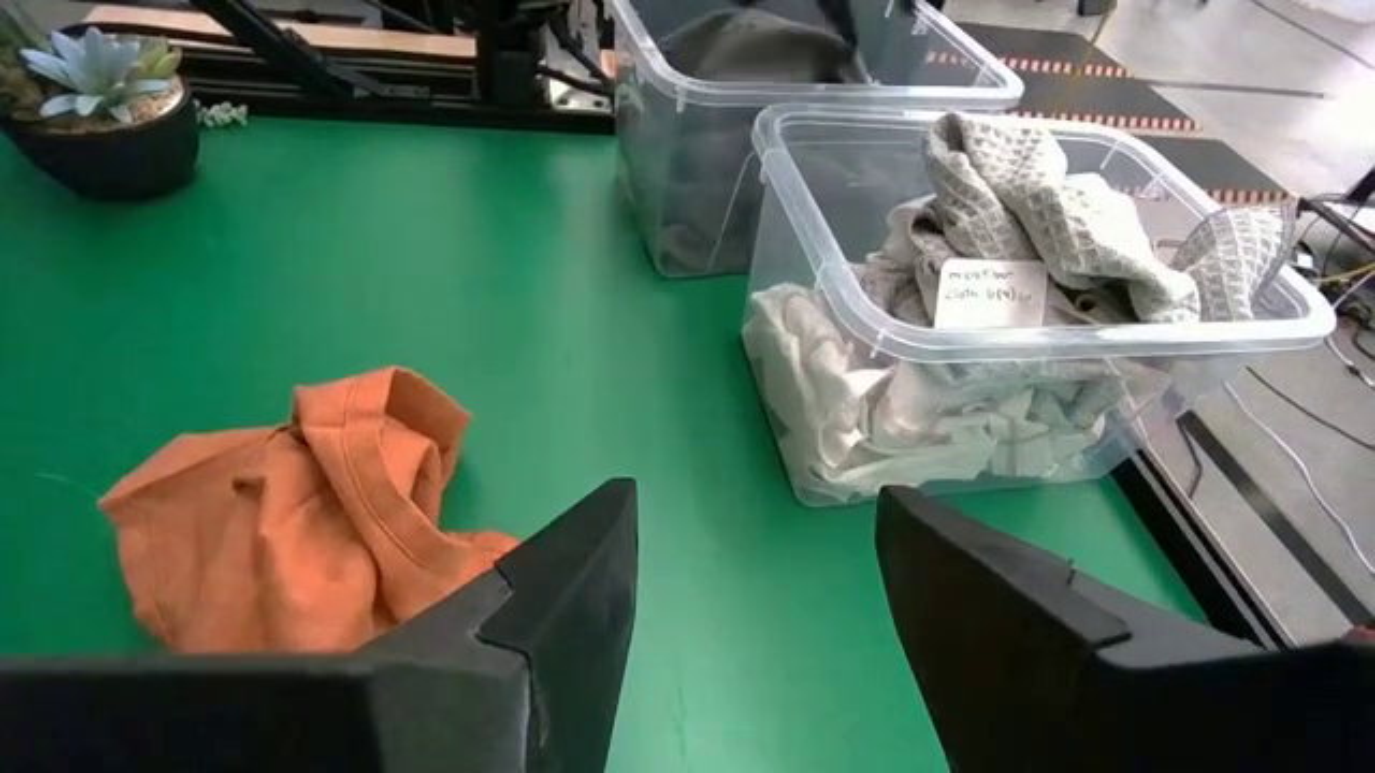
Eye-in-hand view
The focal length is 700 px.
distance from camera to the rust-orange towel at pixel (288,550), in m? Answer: ~0.235 m
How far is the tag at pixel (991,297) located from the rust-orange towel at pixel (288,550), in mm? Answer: ~269 mm
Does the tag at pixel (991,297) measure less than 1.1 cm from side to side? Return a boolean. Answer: False
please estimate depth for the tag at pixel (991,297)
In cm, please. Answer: ~26.8 cm
